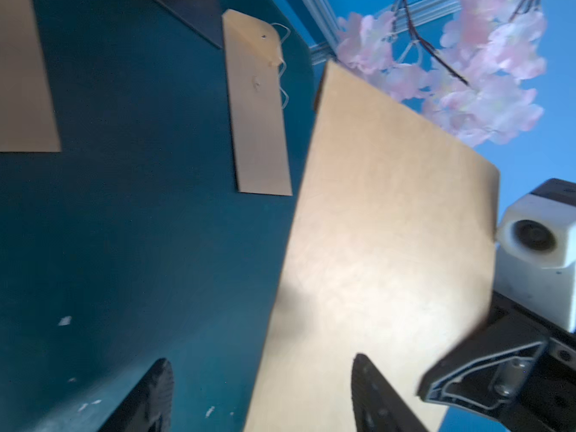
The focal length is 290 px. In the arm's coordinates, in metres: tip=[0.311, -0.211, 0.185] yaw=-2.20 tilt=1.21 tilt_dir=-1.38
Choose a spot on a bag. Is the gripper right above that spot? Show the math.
Bag: at (382, 230)
Where the gripper would land: (20, 328)
Gap right in the image: about 0.041 m
Gap up in the image: about 0.044 m
Image right, in the arm's axes = (cos(yaw), sin(yaw)) = (cos(-2.20), sin(-2.20)) = (-0.589, -0.808)
Image up, in the arm's axes = (-sin(yaw), cos(yaw)) = (0.808, -0.589)
Move = gap right * image right + gap up * image up = 0.041 * (-0.589, -0.808) + 0.044 * (0.808, -0.589) = (0.011, -0.059) m
Goal = tip + move = (0.311, -0.211) + (0.011, -0.059) = (0.322, -0.270) m
Distance to move = sqrt(0.011^2 + (-0.059)^2) = 0.060 m
Lined up (within 0.02 m)? 0.060 >= 0.02, so no
